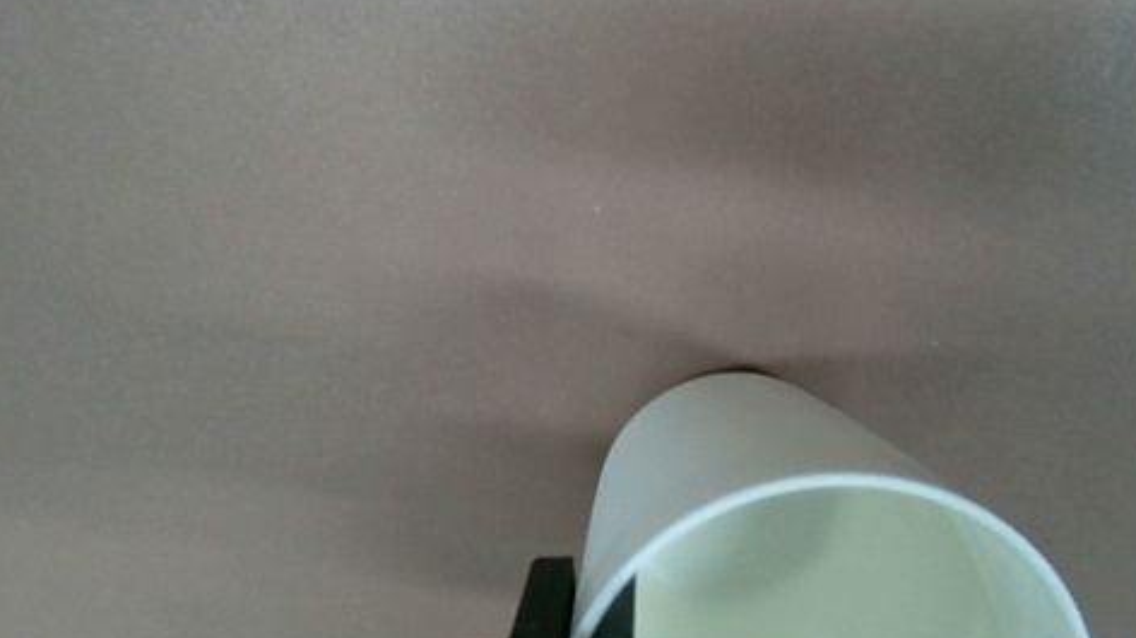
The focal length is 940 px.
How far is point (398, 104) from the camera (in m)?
0.19
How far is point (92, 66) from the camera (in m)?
0.19
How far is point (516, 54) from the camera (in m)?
0.18
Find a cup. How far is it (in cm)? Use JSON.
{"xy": [793, 554], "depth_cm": 21.3}
